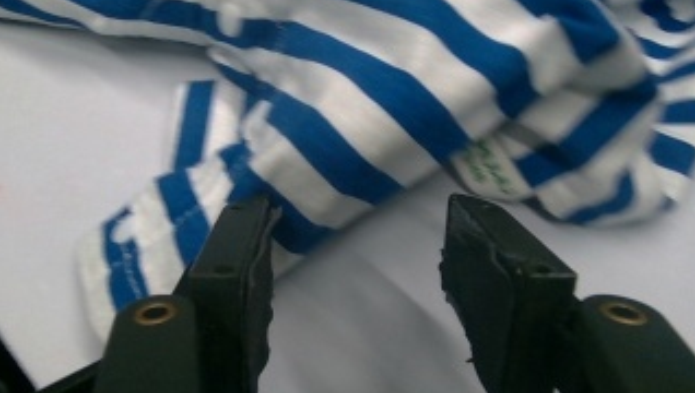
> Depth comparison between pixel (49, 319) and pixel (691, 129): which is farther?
Pixel (691, 129)
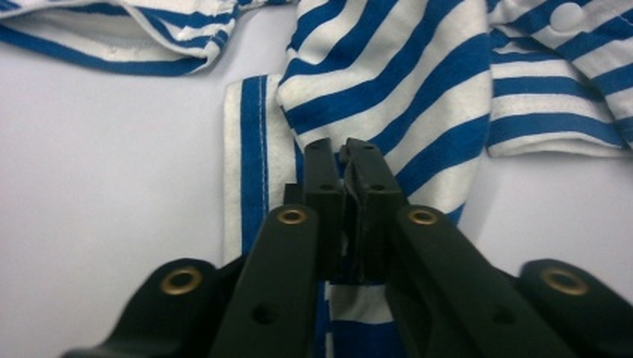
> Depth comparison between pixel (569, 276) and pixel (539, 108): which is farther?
Pixel (539, 108)
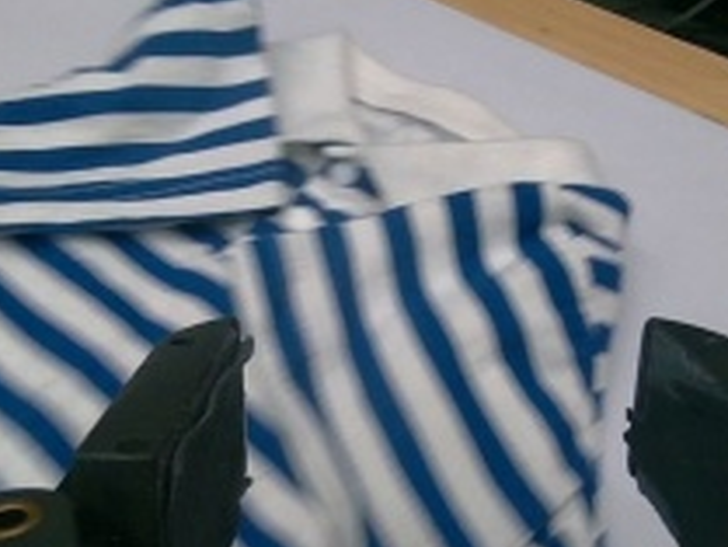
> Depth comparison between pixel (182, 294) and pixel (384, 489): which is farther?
Pixel (182, 294)
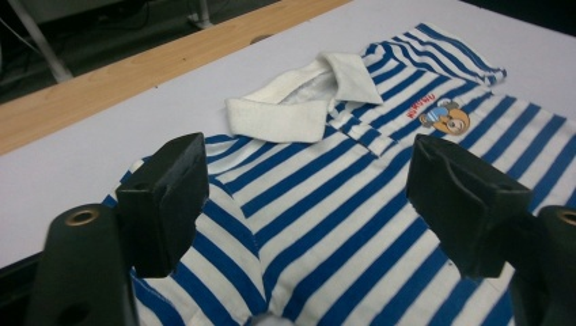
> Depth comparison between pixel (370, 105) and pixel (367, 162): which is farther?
Pixel (370, 105)
